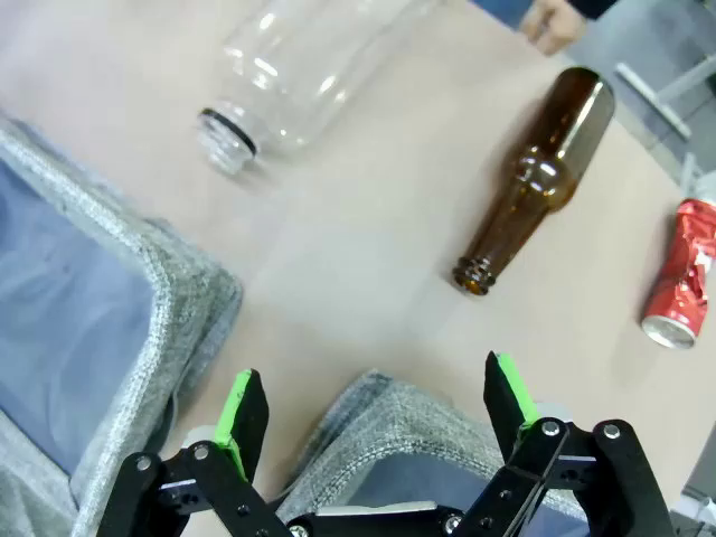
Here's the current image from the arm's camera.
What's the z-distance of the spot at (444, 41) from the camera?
Around 28.0 centimetres.
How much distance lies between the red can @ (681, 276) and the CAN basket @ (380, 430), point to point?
Best guess: 27.0 centimetres.
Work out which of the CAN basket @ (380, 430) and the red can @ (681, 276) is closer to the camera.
The CAN basket is nearer the lens.
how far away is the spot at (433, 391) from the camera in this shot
Estimated at 25.3 centimetres.
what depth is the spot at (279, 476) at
Depth: 23.5 centimetres.
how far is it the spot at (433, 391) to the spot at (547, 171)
~15.6 centimetres
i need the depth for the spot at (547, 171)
About 22.9 centimetres from the camera.
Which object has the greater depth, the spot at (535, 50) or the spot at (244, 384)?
the spot at (535, 50)
